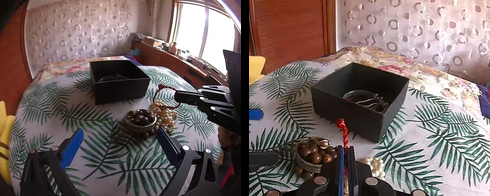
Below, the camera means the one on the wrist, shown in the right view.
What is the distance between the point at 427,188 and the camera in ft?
0.52

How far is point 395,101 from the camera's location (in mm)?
217

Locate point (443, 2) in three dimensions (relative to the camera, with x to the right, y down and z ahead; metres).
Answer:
(0.972, -1.195, 1.454)

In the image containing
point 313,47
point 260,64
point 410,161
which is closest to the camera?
point 410,161

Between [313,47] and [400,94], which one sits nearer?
[400,94]

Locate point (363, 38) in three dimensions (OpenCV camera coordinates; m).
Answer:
(-0.059, -0.885, 2.148)

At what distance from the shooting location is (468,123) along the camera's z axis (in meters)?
0.27

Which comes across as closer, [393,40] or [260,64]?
[260,64]

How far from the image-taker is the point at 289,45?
3.088ft

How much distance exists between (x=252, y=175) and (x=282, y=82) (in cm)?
26.4

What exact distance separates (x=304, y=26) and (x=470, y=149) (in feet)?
4.04

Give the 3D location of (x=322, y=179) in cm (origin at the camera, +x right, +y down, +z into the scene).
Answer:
(-2.5, 4.4, 7.1)

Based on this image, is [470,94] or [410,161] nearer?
[410,161]

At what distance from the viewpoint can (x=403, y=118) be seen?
269mm

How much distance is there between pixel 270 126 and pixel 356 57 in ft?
3.64

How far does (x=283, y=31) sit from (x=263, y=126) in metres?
0.91

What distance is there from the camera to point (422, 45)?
1.87 meters

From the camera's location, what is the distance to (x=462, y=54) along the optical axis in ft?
5.50

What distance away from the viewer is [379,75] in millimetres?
298

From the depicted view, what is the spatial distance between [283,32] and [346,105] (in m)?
0.96

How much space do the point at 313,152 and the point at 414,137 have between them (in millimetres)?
156

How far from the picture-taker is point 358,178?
80mm

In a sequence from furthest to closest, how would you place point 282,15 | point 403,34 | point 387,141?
point 403,34
point 282,15
point 387,141
